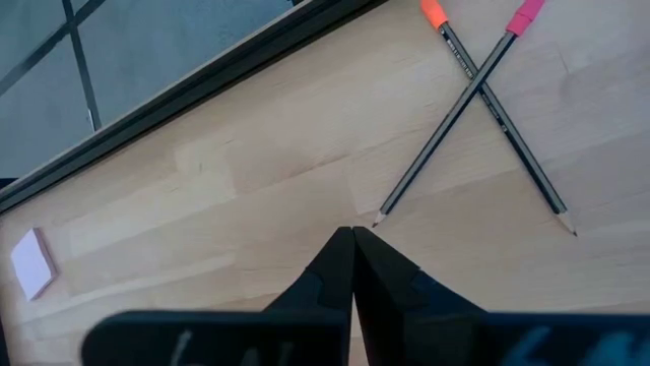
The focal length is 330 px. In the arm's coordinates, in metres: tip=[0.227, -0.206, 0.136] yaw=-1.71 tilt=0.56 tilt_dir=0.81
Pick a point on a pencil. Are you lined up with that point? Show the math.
Pencil: pixel (468, 66)
Spot straight below the gripper: (429, 199)
Gap right in the picture ≈ 0.025 m
Gap up in the picture ≈ 0.090 m
Picture right, in the arm's axes = (cos(yaw), sin(yaw)) = (cos(-1.71), sin(-1.71)) = (-0.139, -0.990)
Picture up, in the arm's axes = (-sin(yaw), cos(yaw)) = (0.990, -0.139)
Move = gap right · picture right + gap up · picture up = 0.025 · (-0.139, -0.990) + 0.090 · (0.990, -0.139) = (0.086, -0.037) m
Goal = tip + move = (0.227, -0.206) + (0.086, -0.037) = (0.313, -0.243) m
Length of the move = √(0.086² + (-0.037)²) = 0.094 m
Lined up (within 0.02 m)? 0.094 ≥ 0.02, so no
